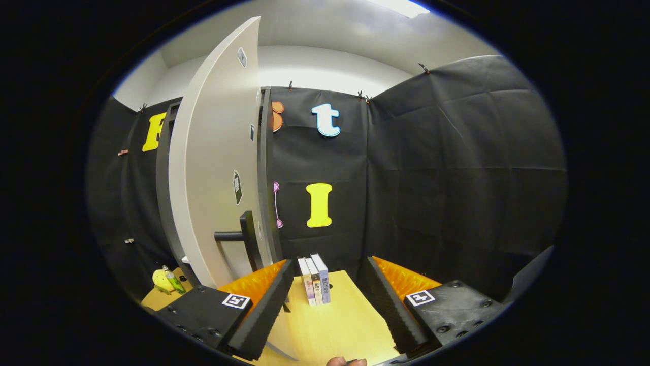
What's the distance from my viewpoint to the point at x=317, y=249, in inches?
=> 39.9
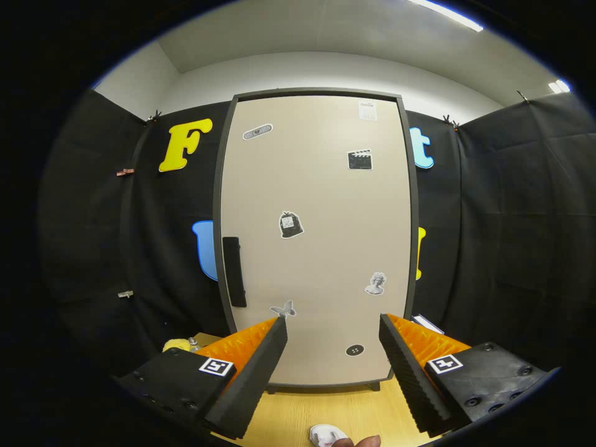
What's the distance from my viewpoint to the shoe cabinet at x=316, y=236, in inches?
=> 13.5
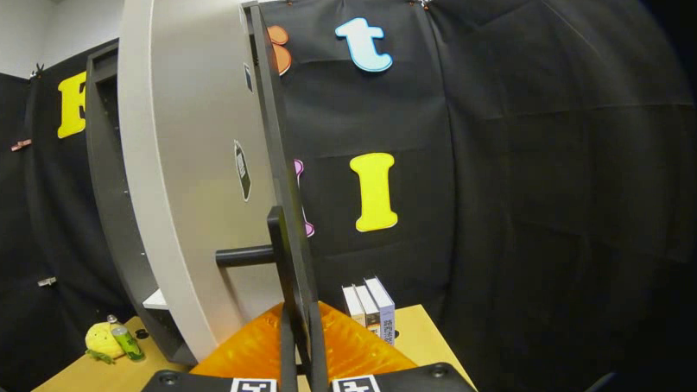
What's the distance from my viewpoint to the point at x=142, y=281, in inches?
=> 17.3
